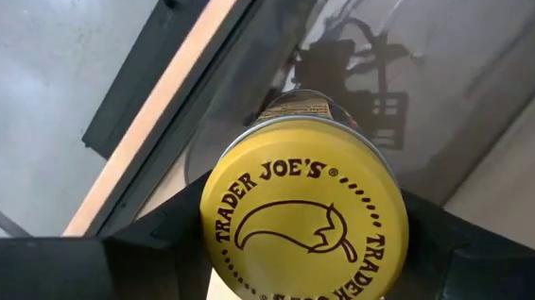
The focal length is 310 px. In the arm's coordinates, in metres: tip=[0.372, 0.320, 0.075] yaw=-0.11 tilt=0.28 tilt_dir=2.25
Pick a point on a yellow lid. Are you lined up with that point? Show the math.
Yellow lid: at (302, 220)
Where the gripper would land: (281, 186)
Error right in the picture: about 0.009 m
Error up in the picture: about 0.006 m, ignoring height (the point only appears below the landing spot because of the viewpoint)
Picture right, in the arm's axes = (cos(yaw), sin(yaw)) = (cos(-0.11), sin(-0.11)) = (0.994, -0.110)
Picture up, in the arm's axes = (-sin(yaw), cos(yaw)) = (0.110, 0.994)
Move = error right * picture right + error up * picture up = 0.009 * (0.994, -0.110) + 0.006 * (0.110, 0.994) = (0.010, 0.005) m
New position = tip + move = (0.372, 0.320) + (0.010, 0.005) = (0.382, 0.325) m
Length of the move = sqrt(0.010^2 + 0.005^2) = 0.011 m
Lined up (within 0.02 m)? 0.011 < 0.02, so yes
